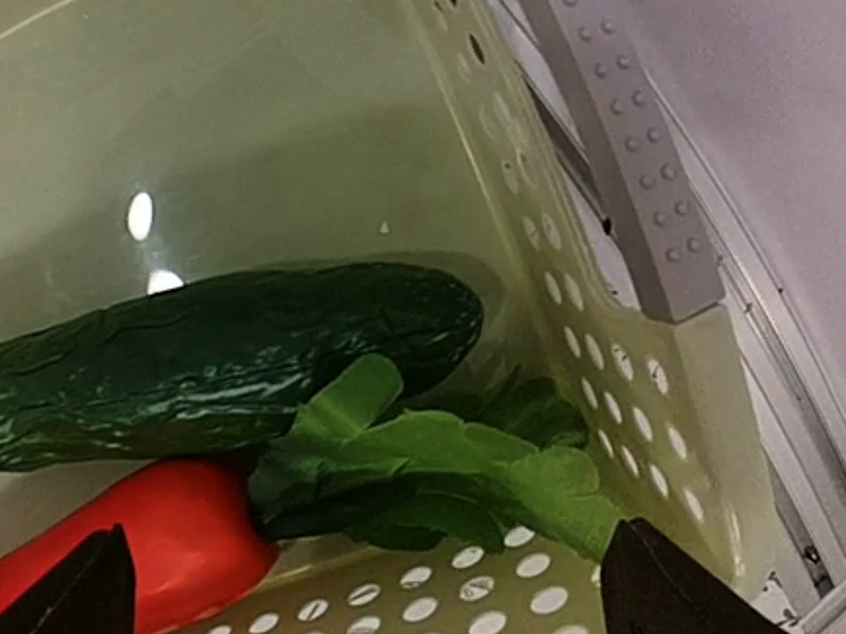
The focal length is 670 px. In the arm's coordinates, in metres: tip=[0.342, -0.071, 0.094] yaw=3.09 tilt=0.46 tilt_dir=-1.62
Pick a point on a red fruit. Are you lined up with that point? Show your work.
Red fruit: at (197, 551)
Where the gripper would land: (366, 465)
Gap right in the picture ≈ -0.040 m
Gap up in the picture ≈ -0.022 m
Picture right, in the arm's axes = (cos(yaw), sin(yaw)) = (cos(3.09), sin(3.09)) = (-0.999, 0.052)
Picture up, in the arm's axes = (-sin(yaw), cos(yaw)) = (-0.052, -0.999)
Move = gap right × picture right + gap up × picture up = -0.040 × (-0.999, 0.052) + (-0.022) × (-0.052, -0.999) = (0.041, 0.020) m
Goal = tip + move = (0.342, -0.071) + (0.041, 0.020) = (0.383, -0.051) m
Length of the move = √(0.041² + 0.020²) = 0.046 m
Lined up (within 0.02 m)? 0.046 ≥ 0.02, so no
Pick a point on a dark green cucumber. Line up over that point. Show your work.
Dark green cucumber: at (207, 365)
Where the gripper would land: (366, 465)
Gap right in the picture ≈ -0.033 m
Gap up in the picture ≈ 0.024 m
Picture right, in the arm's axes = (cos(yaw), sin(yaw)) = (cos(3.09), sin(3.09)) = (-0.999, 0.052)
Picture up, in the arm's axes = (-sin(yaw), cos(yaw)) = (-0.052, -0.999)
Move = gap right × picture right + gap up × picture up = -0.033 × (-0.999, 0.052) + 0.024 × (-0.052, -0.999) = (0.032, -0.026) m
Goal = tip + move = (0.342, -0.071) + (0.032, -0.026) = (0.374, -0.097) m
Length of the move = √(0.032² + (-0.026)²) = 0.041 m
Lined up before the move (within 0.02 m)? 0.041 ≥ 0.02, so no
